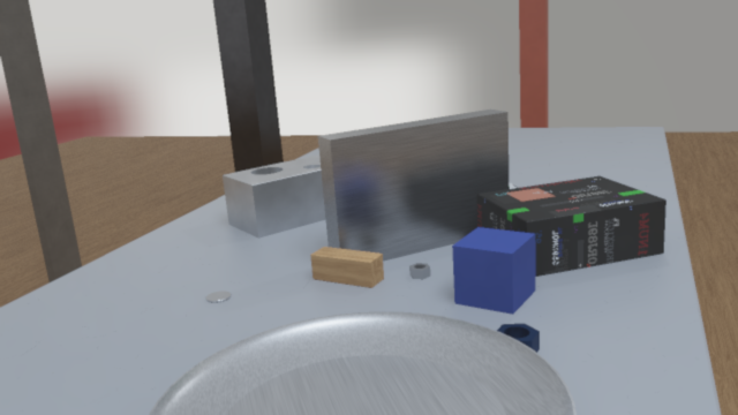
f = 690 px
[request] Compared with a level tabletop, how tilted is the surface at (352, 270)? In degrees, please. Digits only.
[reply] 90
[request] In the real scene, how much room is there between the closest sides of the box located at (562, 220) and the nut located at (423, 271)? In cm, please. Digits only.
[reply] 7
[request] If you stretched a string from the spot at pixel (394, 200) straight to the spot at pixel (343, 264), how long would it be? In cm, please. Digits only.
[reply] 8
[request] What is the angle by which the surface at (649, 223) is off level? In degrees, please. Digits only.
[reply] 90
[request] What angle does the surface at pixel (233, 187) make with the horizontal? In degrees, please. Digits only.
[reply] 90
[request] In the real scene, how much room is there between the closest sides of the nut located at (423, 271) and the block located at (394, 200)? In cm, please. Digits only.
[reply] 4
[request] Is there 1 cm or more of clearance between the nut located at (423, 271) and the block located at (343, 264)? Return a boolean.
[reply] True
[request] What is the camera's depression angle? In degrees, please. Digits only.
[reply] 16
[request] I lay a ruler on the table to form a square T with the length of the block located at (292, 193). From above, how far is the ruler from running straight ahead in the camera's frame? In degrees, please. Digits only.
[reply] 36
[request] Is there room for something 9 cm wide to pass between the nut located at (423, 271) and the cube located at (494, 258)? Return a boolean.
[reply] False
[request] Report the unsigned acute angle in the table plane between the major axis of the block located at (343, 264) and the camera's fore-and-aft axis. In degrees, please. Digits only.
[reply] 59
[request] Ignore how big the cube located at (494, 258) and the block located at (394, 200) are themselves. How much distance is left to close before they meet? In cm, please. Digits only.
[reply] 9
